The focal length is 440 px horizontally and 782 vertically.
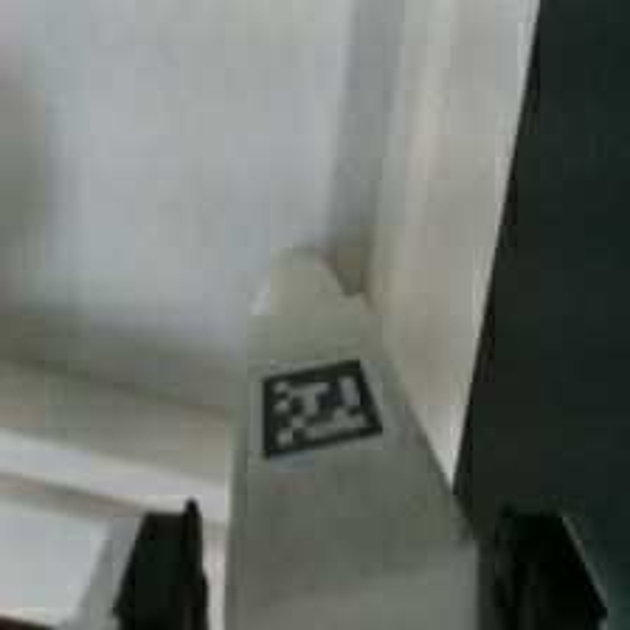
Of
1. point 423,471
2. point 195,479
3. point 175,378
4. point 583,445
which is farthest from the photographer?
point 583,445

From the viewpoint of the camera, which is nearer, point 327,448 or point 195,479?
point 327,448

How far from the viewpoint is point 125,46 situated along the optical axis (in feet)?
0.42

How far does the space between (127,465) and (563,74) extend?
147 mm

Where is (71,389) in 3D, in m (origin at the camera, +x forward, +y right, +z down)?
(0.132, -0.074, 0.013)

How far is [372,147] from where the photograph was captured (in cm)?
14.0

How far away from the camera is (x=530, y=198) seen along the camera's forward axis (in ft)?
0.49

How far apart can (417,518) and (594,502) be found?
145mm

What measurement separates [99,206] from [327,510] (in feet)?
0.34

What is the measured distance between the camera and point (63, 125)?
0.425ft

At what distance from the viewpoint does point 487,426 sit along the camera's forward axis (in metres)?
0.16

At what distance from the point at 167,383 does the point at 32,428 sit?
0.126 ft

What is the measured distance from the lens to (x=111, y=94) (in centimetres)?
13.0

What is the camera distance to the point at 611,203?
0.15m

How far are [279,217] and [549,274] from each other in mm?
94

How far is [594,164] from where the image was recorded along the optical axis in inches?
5.90

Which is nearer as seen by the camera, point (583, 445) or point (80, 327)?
point (80, 327)

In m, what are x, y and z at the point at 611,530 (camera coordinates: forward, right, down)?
(0.172, 0.113, 0.048)

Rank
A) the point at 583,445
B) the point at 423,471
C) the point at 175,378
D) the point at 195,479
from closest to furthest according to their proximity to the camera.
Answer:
the point at 423,471 < the point at 195,479 < the point at 175,378 < the point at 583,445

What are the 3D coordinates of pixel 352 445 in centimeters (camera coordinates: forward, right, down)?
(7.3, 0.5, 1.3)

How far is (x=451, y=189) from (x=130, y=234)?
0.310 feet

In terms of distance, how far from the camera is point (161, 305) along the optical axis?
140 millimetres

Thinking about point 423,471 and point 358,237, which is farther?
point 358,237
